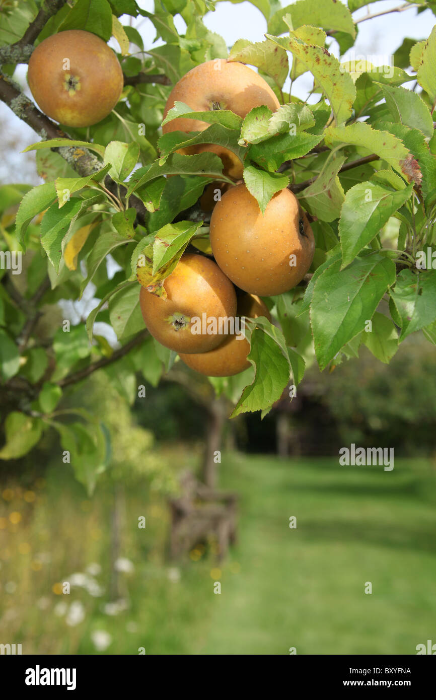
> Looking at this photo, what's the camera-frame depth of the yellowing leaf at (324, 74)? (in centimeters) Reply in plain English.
Looking through the camera, the yellowing leaf at (324, 74) is about 55.1 cm away.
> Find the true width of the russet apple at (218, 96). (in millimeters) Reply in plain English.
Width-wise, the russet apple at (218, 96) comes in at 74 mm.
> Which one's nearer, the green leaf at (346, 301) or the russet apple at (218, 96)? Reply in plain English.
Between the green leaf at (346, 301) and the russet apple at (218, 96), the one more in the foreground is the green leaf.
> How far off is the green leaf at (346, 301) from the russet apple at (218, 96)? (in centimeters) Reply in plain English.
The russet apple at (218, 96) and the green leaf at (346, 301) are 18.5 cm apart.
